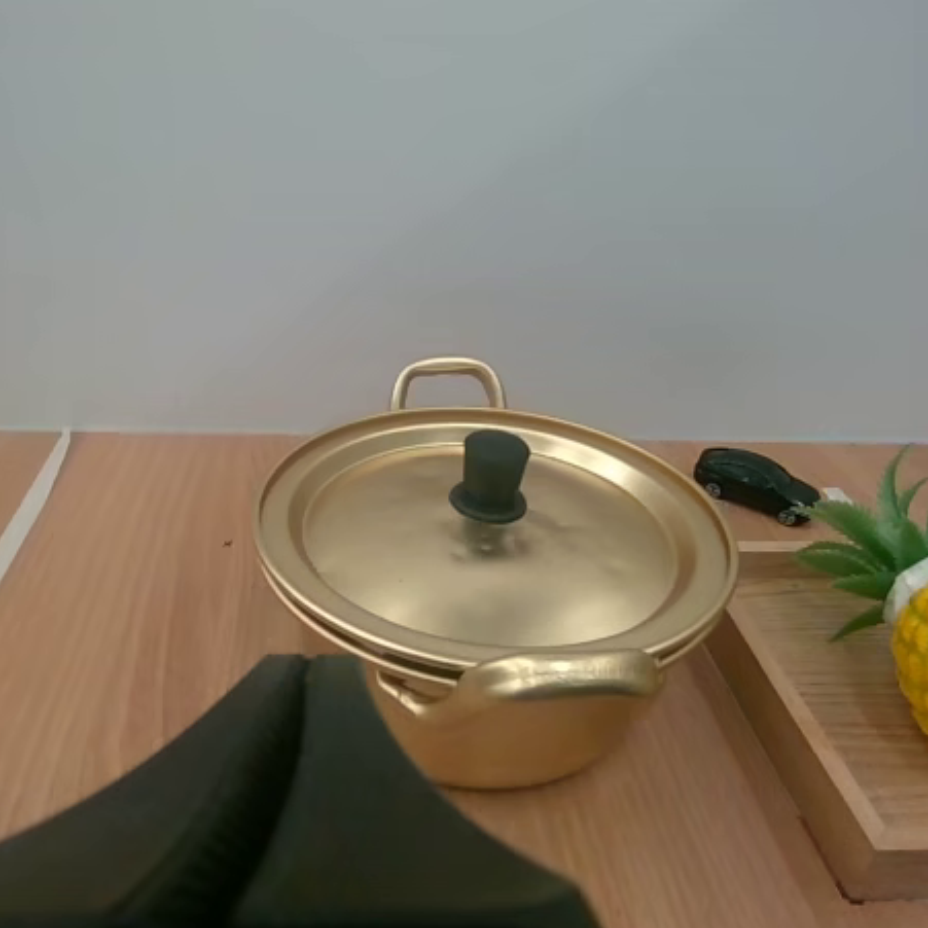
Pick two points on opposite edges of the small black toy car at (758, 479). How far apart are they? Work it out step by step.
Physical span: about 2.7 cm
Edges: (748, 505), (766, 460)
Span in the image = sqrt((766 - 748)^2 + (505 - 460)^2) = 48 px
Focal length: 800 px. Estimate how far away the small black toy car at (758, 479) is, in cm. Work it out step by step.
Depth = focal length * physical span / span in the image = 800 * 2.7 / 48 = 45.0 cm
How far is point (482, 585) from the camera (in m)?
0.253
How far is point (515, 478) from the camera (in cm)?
27.8
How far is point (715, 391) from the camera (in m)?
0.501
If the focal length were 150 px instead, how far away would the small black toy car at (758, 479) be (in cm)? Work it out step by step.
Depth = focal length * physical span / span in the image = 150 * 2.7 / 48 = 8.4 cm
